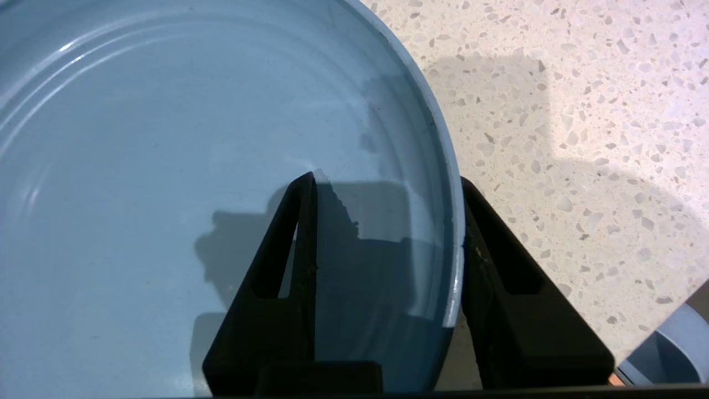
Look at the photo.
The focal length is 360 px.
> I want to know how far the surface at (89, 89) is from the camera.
0.151 metres.
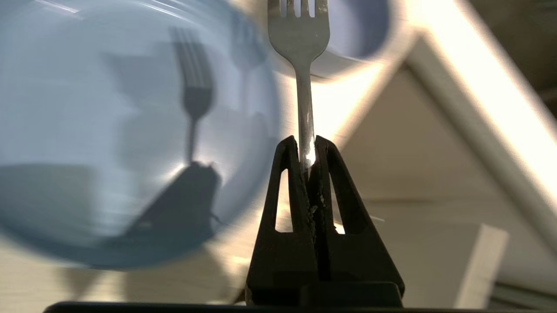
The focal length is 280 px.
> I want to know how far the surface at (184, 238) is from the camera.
0.195 metres.
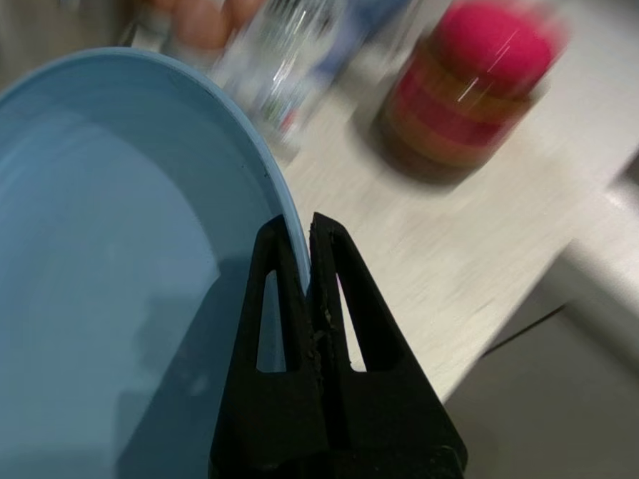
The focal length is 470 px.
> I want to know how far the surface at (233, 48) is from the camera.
0.313 metres.
